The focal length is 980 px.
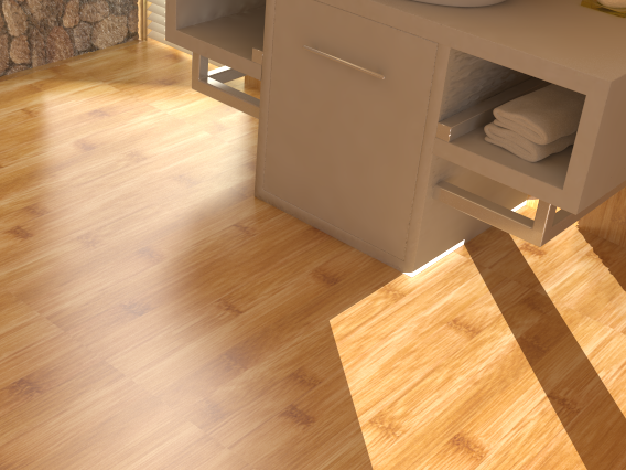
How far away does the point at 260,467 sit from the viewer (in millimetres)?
1624

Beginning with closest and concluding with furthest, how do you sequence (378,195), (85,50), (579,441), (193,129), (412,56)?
(579,441), (412,56), (378,195), (193,129), (85,50)

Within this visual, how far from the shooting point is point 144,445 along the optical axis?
1644 millimetres

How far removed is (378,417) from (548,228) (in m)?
0.52

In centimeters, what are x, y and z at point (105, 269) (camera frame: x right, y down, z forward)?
(-44, 7, 208)

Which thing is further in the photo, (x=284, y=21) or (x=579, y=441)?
(x=284, y=21)

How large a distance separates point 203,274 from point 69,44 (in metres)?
1.25

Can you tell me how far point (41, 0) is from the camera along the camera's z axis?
2872 mm

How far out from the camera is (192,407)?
173 centimetres

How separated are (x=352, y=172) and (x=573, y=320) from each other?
1.87ft

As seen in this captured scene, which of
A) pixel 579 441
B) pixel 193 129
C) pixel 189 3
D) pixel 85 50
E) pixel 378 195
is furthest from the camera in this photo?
pixel 85 50

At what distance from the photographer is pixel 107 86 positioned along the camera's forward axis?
291cm

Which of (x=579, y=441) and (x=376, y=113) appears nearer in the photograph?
(x=579, y=441)

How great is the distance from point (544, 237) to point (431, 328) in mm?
292

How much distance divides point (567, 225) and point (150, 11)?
1.76 metres

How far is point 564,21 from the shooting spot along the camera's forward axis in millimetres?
1955

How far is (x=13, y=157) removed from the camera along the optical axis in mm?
2482

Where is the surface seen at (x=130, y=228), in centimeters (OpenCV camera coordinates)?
(-42, -1, 223)

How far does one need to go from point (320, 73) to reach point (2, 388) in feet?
3.06

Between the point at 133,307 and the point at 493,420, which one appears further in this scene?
the point at 133,307

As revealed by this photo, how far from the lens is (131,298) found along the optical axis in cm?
200

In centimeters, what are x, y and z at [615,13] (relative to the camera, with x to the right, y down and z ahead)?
(62, -45, 201)

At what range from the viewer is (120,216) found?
2274mm
